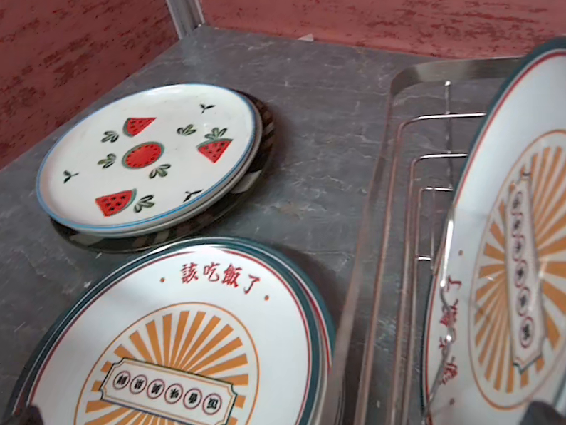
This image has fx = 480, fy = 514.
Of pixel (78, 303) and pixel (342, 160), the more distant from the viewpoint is pixel (342, 160).
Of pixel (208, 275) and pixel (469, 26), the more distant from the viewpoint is pixel (469, 26).
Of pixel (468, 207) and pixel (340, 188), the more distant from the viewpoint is pixel (340, 188).
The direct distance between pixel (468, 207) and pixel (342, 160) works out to 16.6cm.
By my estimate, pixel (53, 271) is 42.4cm from the camera.
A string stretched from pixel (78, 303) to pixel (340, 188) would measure 22.0cm.
